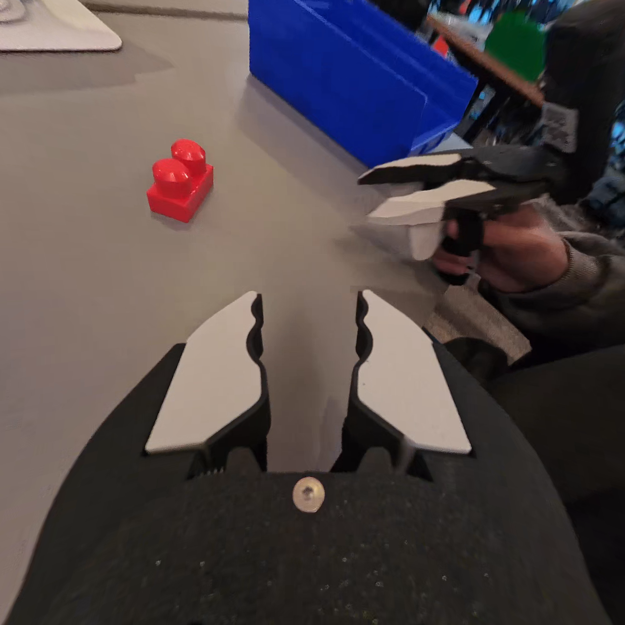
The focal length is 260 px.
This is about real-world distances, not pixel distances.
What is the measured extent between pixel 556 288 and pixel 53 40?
0.584 meters

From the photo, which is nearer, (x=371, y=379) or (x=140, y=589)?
(x=140, y=589)

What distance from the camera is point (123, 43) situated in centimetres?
33.3

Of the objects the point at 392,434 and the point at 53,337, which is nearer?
the point at 392,434

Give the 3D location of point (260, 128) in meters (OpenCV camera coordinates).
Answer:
(-0.067, -0.238, 0.338)

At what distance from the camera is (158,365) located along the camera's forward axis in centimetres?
8.2

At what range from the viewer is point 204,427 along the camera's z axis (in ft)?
0.212

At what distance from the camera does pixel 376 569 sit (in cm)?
4.0

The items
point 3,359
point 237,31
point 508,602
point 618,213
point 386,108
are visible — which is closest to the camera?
point 508,602

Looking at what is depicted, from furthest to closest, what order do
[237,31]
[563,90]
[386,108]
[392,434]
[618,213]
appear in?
[618,213] → [237,31] → [386,108] → [563,90] → [392,434]

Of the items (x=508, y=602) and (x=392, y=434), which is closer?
(x=508, y=602)

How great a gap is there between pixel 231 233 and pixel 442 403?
224mm

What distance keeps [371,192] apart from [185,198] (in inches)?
9.16

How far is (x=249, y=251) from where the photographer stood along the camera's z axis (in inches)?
9.30

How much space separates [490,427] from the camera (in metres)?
0.065

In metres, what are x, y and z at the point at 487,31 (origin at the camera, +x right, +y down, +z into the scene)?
(1.009, -1.618, 1.512)

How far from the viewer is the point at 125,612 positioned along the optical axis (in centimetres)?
3.7

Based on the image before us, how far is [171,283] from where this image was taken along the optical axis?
0.651ft

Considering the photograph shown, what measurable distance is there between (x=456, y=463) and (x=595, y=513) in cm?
20.4

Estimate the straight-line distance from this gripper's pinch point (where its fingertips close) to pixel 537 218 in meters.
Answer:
0.229

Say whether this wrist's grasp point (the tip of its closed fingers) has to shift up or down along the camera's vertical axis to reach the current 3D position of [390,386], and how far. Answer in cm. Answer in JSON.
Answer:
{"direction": "down", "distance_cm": 3.1}

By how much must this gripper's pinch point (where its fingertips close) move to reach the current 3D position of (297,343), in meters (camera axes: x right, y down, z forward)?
(-0.011, 0.034, 0.064)

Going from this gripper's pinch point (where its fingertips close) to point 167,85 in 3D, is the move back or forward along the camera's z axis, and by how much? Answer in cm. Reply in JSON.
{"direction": "forward", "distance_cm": 17.6}

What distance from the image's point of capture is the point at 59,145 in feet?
0.747

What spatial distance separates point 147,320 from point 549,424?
323 mm

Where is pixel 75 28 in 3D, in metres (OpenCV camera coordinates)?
(-0.279, -0.336, 0.309)

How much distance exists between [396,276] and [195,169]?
8.54 inches
